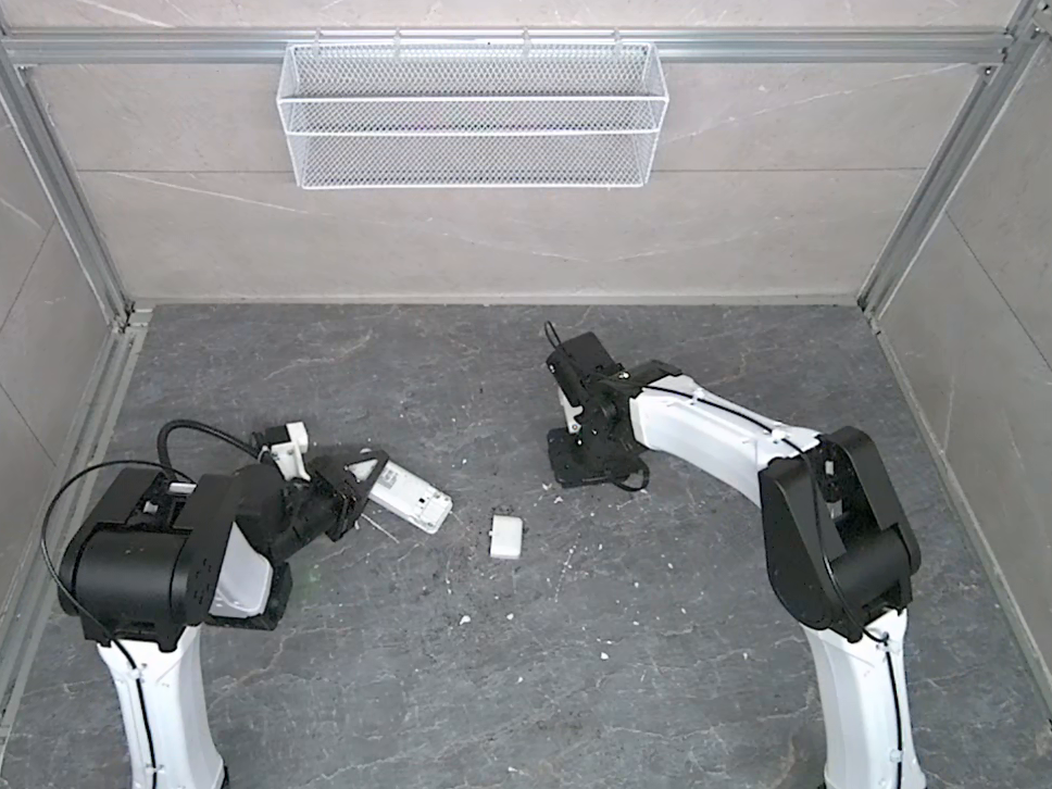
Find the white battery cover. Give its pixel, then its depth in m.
(504, 539), 0.970 m
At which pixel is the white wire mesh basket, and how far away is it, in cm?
(436, 127), 95.5 cm
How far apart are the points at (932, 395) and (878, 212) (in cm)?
27.5
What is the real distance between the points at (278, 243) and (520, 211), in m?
0.360
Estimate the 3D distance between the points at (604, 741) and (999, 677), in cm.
44.9
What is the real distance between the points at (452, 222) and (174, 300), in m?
0.463
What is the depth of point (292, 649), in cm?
89.0
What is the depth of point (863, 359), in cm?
117.2
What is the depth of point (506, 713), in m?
0.844
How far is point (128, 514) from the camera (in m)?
0.582
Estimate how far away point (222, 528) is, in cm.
59.8
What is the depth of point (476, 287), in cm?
124.7
